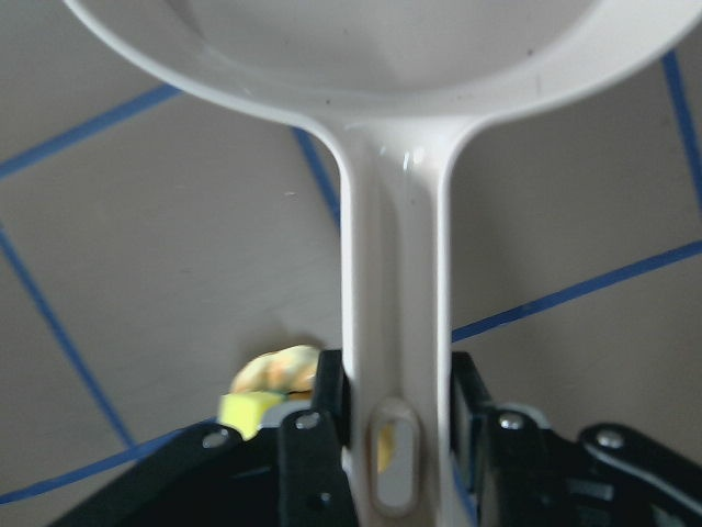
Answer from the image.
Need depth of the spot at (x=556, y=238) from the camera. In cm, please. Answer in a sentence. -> In this image, the depth of the spot at (x=556, y=238) is roughly 35.2 cm.
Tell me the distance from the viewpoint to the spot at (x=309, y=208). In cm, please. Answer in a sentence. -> The camera is separated from the spot at (x=309, y=208) by 35.2 cm.
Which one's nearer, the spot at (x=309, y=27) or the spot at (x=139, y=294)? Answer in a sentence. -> From the camera's viewpoint, the closer of the spot at (x=309, y=27) and the spot at (x=139, y=294) is the spot at (x=309, y=27).
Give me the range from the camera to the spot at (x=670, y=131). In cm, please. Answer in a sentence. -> Judging by eye, the spot at (x=670, y=131) is 33.7 cm from the camera.
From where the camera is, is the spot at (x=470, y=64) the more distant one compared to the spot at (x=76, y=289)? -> no
